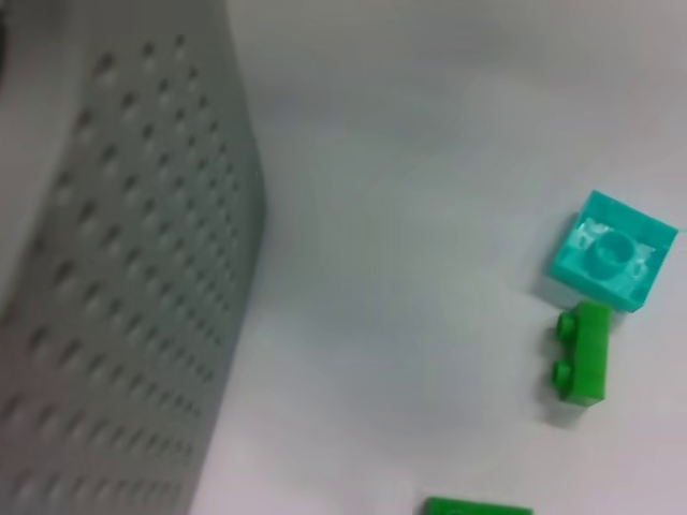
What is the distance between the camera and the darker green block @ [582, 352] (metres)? 0.209
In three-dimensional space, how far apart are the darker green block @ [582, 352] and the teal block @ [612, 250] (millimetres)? 41
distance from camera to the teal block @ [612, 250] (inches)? 8.9
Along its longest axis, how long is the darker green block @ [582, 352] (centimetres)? 3.4
